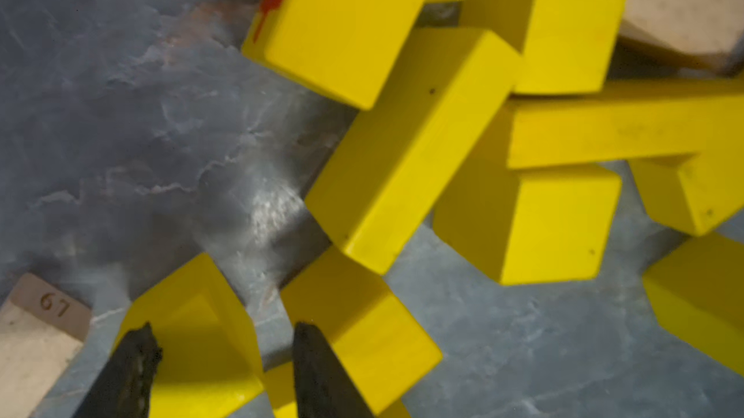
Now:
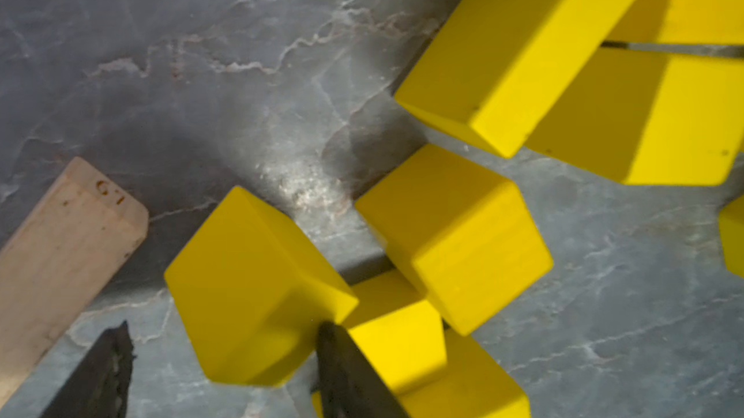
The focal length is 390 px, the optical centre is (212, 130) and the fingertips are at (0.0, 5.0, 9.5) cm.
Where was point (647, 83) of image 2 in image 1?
[506, 201]
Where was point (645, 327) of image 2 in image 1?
[584, 382]
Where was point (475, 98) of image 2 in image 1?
[347, 228]
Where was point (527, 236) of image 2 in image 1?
[414, 334]
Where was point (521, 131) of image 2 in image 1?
[390, 252]
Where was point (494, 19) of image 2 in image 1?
[368, 150]
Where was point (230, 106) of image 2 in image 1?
[157, 221]
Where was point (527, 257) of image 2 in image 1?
[418, 351]
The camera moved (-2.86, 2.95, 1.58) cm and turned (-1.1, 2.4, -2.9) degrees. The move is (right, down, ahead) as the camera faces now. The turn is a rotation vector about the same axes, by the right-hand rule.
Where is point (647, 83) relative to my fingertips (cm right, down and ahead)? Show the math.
Same point in image 1: (506, 201)
Lens distortion: small
Corrected for the turn = (506, 201) rotated by (1.1, -2.4, 2.9) degrees = (477, 205)
Parallax in x = 477 − 647 = -170 px
Pixels from centre = 477 − 212 = 265 px
Depth = (focal length × move right − pixels from centre × move ahead) ÷ parallax = (390 × (-2.86) − 265 × 1.58) ÷ (-170) = (-1115.4 − 418.7) ÷ (-170) = -1534.1 ÷ (-170) = 9.0 cm
Right of the camera = (x − centre x) × depth ÷ focal length = (647 − 212) × 9.0 ÷ 390 = 10.0 cm
Down from the camera = (y − centre y) × depth ÷ focal length = (83 − 130) × 9.0 ÷ 390 = -1.1 cm
Offset = (right, down, depth) − fingertips = (10.0, -1.1, 9.0) − (0.0, 5.0, 9.5) = (10.0, -6.1, -0.5) cm
Would the fingertips close on that exact spot? no
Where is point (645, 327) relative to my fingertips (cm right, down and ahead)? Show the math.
Same point in image 1: (584, 382)
Lens distortion: small
Corrected for the turn = (584, 382) rotated by (1.1, -2.4, 2.9) degrees = (538, 380)
Parallax in x = 538 − 645 = -107 px
Pixels from centre = 538 − 212 = 326 px
Depth = (focal length × move right − pixels from centre × move ahead) ÷ parallax = (390 × (-2.86) − 326 × 1.58) ÷ (-107) = (-1115.4 − 515.08) ÷ (-107) = -1630.48 ÷ (-107) = 15.2 cm
Right of the camera ≈ 17.0 cm
Down from the camera ≈ 7.3 cm
Offset = (right, down, depth) − fingertips = (17.0, 7.3, 15.2) − (0.0, 5.0, 9.5) = (17.0, 2.3, 5.7) cm
Would the fingertips close on that exact spot? no
